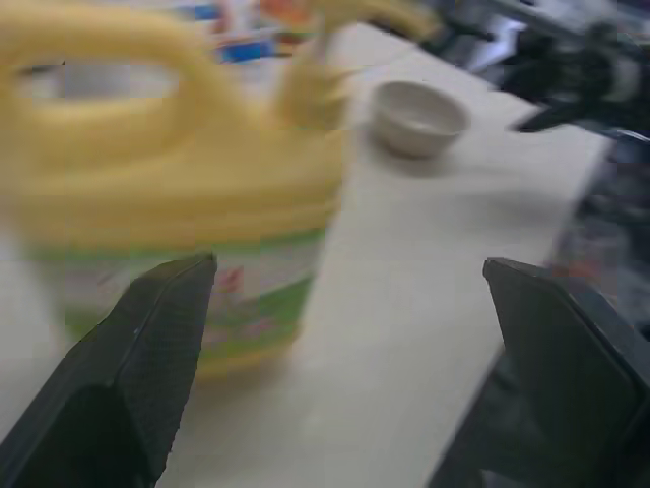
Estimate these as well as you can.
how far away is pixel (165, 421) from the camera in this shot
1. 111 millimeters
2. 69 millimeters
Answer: 2
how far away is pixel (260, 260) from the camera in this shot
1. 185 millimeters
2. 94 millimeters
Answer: 1
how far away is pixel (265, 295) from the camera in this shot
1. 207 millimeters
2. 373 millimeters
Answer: 1
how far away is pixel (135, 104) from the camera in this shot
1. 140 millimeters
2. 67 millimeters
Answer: 1
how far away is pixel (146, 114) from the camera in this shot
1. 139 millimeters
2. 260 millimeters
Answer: 1
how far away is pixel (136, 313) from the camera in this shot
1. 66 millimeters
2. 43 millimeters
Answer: 1
